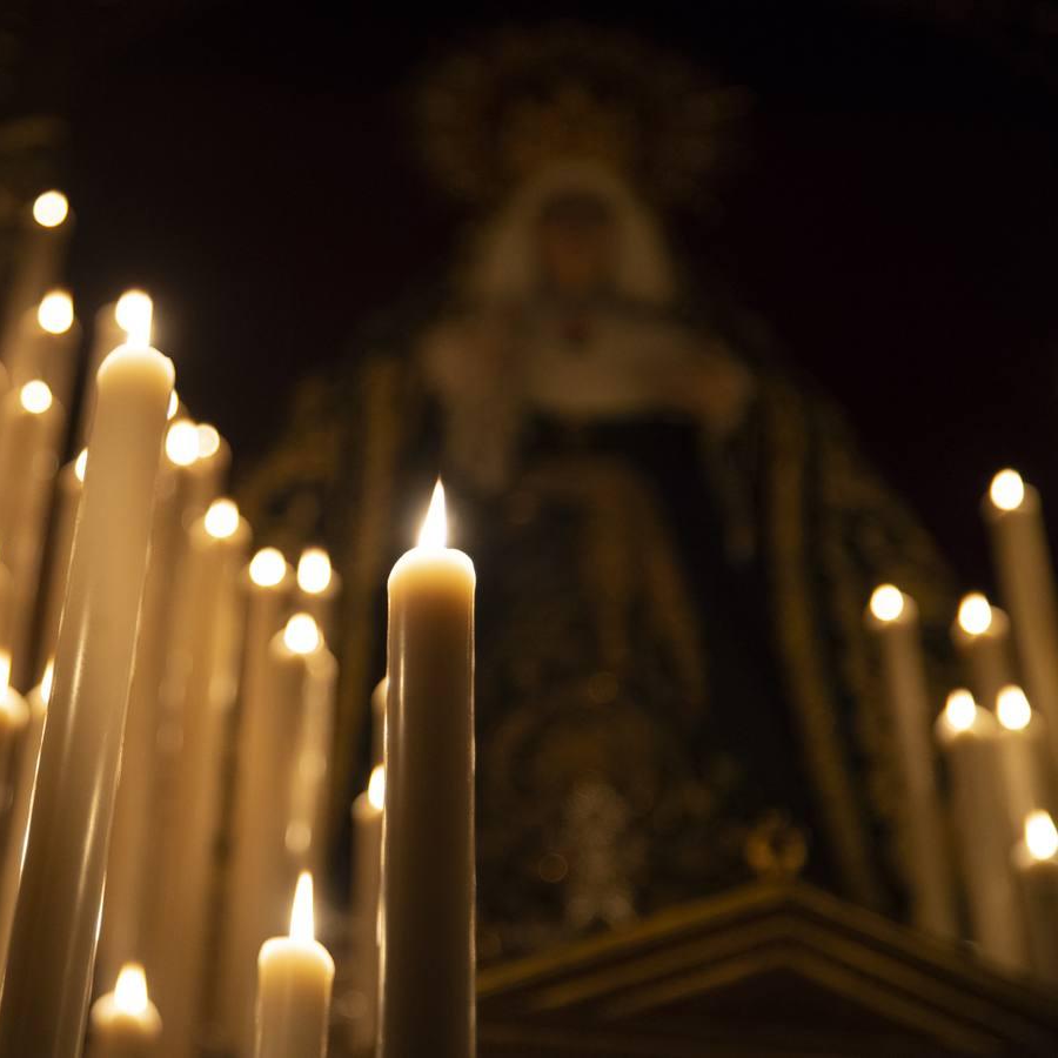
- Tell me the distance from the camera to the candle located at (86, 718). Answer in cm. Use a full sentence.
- The estimated depth of the candle located at (86, 718) from the camera is 107.6 centimetres.
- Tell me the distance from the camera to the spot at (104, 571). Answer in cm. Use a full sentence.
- The estimated depth of the spot at (104, 571) from the camera is 111.6 centimetres.
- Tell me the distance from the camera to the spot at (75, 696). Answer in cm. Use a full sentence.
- The estimated depth of the spot at (75, 696) from the camera is 108.4 centimetres.
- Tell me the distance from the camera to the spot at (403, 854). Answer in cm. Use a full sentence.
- The estimated depth of the spot at (403, 854) from the camera is 102.2 centimetres.
